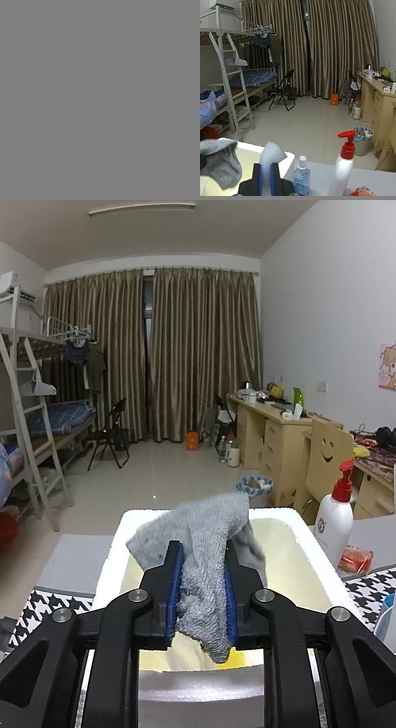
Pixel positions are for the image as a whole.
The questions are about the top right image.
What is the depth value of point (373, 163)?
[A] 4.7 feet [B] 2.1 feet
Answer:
A
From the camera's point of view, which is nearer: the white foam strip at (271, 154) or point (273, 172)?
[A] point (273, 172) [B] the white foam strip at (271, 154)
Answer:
A
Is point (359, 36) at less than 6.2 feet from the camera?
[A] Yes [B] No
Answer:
B
